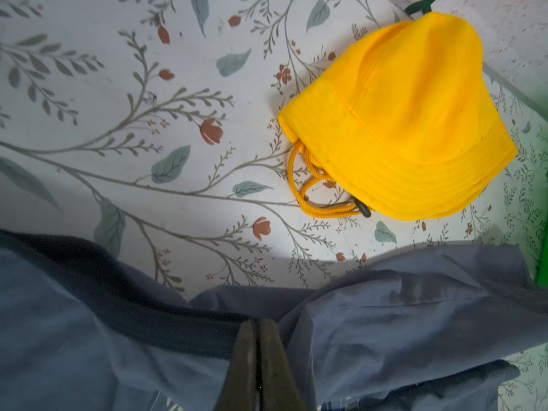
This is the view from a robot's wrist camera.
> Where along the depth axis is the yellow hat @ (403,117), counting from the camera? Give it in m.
Roughly 0.194 metres from the viewpoint.
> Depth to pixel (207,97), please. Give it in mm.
Roughly 152 millimetres.
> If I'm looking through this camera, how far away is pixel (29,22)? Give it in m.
0.116 metres, roughly.
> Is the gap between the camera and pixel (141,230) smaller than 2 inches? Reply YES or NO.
NO
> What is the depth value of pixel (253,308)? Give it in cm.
Around 16.3 centimetres.
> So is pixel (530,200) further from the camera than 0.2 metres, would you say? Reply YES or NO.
YES
